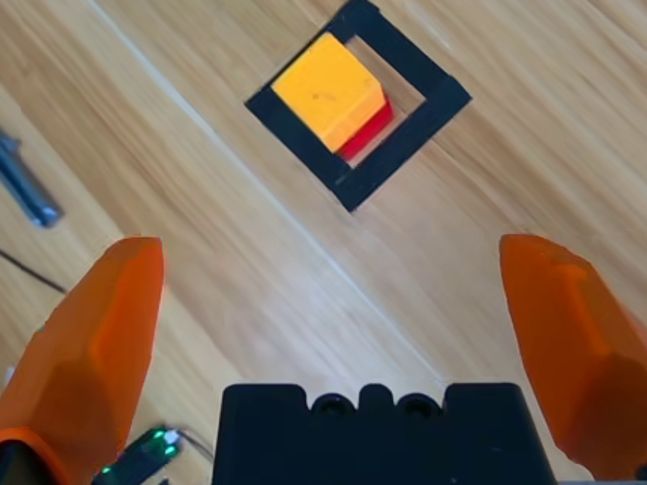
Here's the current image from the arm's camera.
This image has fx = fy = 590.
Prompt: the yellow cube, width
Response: 4.7 cm.

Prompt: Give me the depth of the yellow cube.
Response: 29.5 cm.

